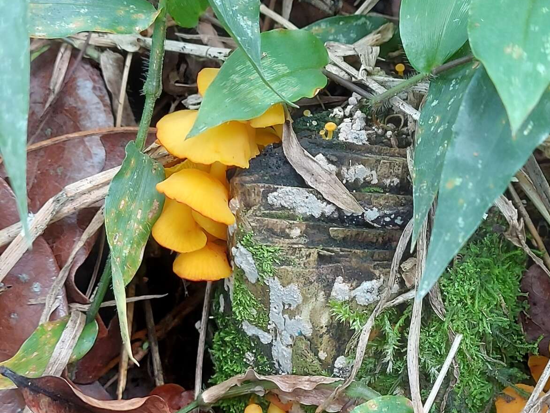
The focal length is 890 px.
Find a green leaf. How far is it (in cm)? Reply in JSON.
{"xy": [497, 146], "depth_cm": 16.1}
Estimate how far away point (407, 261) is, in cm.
21.8
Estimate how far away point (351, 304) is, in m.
0.22
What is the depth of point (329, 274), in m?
0.22
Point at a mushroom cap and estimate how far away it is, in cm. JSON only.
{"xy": [208, 141], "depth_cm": 20.5}
